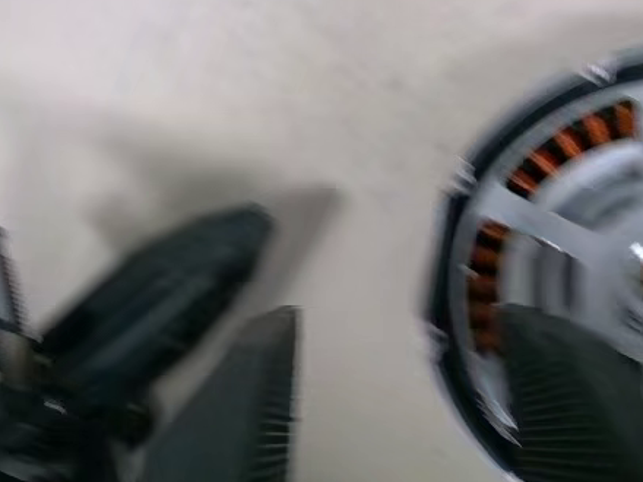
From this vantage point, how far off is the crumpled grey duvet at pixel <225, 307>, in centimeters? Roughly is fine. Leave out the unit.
Not in view.
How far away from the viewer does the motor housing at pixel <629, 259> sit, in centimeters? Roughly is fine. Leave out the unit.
12
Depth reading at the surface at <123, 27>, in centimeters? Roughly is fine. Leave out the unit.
22
